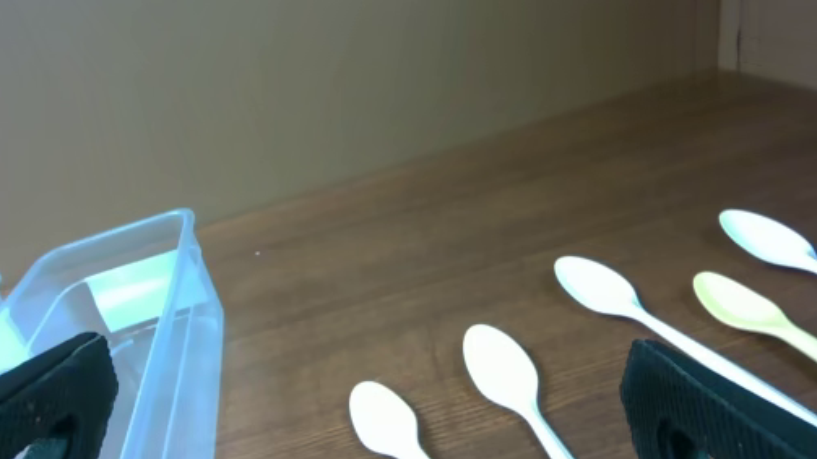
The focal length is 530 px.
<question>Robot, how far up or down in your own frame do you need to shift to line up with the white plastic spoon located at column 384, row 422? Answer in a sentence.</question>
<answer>In the wrist view, the vertical jog that puts the tool tip in line with the white plastic spoon located at column 384, row 422 is 19.0cm down.</answer>
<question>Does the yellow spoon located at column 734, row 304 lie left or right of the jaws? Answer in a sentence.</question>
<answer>To line up with the yellow spoon located at column 734, row 304, the gripper must shift right.</answer>
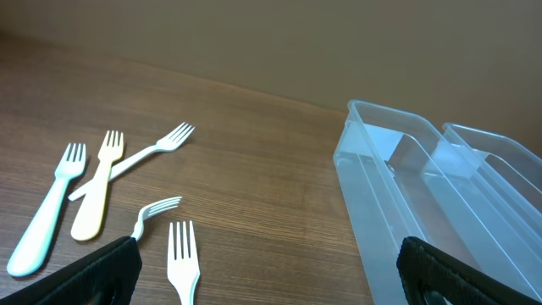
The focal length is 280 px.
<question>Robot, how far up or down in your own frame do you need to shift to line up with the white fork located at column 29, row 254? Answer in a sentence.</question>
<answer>In the wrist view, the vertical jog that puts the tool tip in line with the white fork located at column 29, row 254 is 9.5cm down.</answer>
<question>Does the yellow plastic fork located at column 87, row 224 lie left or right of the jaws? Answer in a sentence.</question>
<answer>To line up with the yellow plastic fork located at column 87, row 224, the gripper must shift left.</answer>
